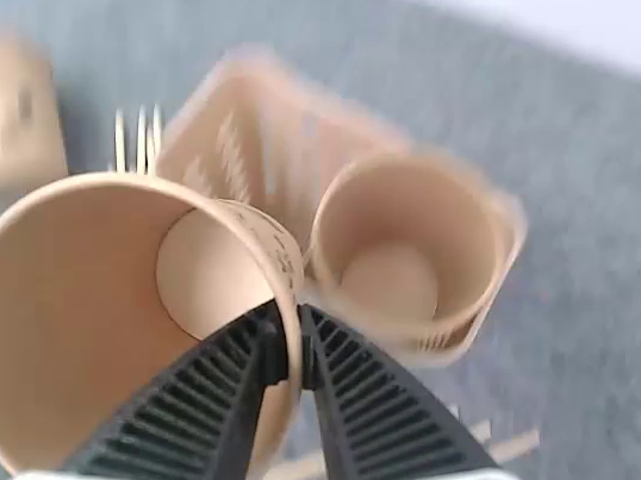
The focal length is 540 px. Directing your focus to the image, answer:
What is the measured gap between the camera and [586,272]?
0.38m

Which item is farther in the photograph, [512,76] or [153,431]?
[512,76]

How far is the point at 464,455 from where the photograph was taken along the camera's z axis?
8.6cm

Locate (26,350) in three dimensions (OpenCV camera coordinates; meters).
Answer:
(-0.080, 0.030, 0.149)

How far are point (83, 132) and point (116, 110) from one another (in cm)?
3.0

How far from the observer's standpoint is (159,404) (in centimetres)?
9.4

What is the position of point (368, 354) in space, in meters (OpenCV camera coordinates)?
(0.010, 0.024, 0.113)

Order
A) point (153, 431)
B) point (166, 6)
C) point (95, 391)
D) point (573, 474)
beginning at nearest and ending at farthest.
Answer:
point (153, 431) < point (95, 391) < point (573, 474) < point (166, 6)

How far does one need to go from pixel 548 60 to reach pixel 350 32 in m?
0.16

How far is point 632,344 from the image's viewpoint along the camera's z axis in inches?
14.26

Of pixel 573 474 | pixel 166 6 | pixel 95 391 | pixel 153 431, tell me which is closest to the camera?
pixel 153 431

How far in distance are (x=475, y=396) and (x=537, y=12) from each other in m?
0.31

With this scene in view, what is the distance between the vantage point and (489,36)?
1.455 ft

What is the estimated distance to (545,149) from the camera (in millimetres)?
409

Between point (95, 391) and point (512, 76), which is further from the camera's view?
point (512, 76)

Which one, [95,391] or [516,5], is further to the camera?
[516,5]

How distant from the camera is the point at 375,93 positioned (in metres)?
0.42

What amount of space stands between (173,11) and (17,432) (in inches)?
15.47

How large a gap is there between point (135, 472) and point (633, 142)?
43.8cm

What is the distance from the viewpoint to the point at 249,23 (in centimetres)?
44.3

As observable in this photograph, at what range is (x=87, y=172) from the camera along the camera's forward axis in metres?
0.40

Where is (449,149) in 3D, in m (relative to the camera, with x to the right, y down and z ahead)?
(0.098, -0.068, 0.408)

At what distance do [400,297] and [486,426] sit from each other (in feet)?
0.31
